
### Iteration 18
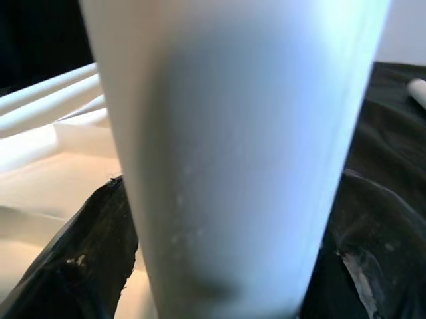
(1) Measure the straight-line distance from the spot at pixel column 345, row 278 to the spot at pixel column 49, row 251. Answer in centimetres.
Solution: 6.9cm.

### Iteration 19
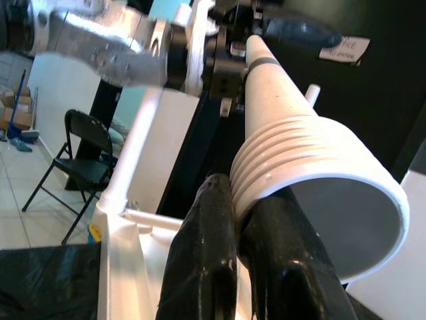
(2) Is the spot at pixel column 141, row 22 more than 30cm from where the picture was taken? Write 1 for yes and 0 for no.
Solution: 0

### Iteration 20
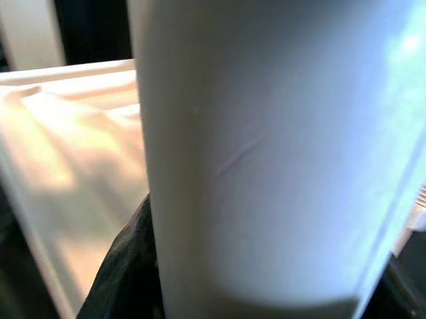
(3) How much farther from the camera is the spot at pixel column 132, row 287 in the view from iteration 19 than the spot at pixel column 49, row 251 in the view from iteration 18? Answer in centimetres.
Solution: 29.7cm.
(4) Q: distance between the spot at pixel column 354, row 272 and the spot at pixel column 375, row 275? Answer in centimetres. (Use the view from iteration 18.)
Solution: 0.4cm.
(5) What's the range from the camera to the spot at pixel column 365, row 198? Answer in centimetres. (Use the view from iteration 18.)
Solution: 6.6cm.
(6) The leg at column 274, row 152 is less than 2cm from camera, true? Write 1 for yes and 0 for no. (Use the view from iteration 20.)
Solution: 0
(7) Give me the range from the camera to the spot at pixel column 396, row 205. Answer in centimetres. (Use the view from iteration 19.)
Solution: 6.8cm.
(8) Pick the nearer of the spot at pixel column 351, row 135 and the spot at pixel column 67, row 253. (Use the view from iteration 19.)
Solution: The spot at pixel column 351, row 135.
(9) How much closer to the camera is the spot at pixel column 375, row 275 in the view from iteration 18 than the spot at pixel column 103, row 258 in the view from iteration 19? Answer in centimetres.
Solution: 33.4cm.
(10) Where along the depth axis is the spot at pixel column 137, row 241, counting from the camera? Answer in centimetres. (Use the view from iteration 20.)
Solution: 6.4cm.
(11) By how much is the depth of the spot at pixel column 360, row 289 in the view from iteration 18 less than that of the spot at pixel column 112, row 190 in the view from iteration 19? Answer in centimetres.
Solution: 41.2cm.
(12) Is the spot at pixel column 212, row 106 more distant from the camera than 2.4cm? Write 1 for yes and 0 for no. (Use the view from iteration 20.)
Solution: 1
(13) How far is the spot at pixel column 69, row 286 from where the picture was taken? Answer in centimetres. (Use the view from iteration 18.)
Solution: 5.7cm.
